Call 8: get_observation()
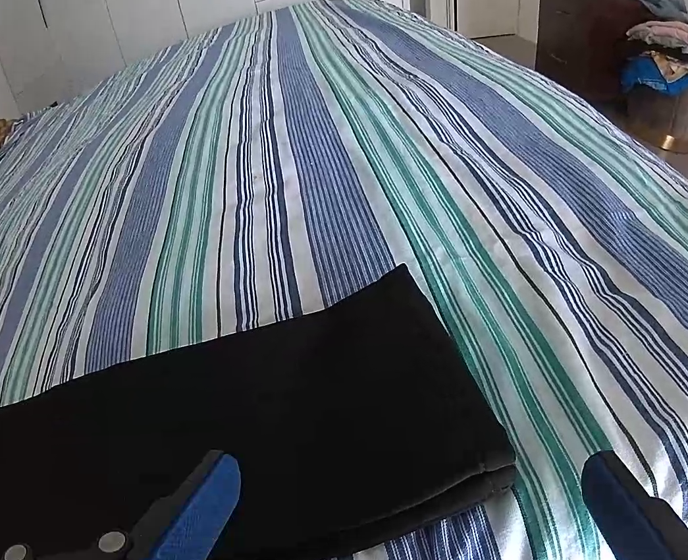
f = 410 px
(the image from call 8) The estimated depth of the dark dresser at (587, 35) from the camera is 1.201 metres.
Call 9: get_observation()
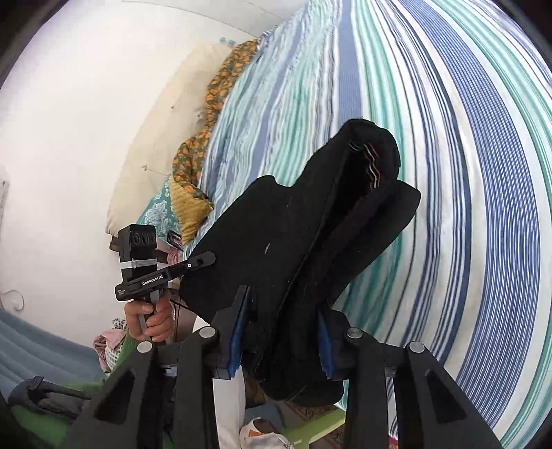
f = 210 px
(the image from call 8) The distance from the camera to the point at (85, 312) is 0.318 metres.
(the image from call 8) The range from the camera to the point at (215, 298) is 0.287 metres.
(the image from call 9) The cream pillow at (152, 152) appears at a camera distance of 1.042 metres.
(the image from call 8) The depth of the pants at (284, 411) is 0.197 metres.
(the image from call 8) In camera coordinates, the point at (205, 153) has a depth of 0.464 metres.
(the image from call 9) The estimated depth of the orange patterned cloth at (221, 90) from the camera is 1.012 metres.
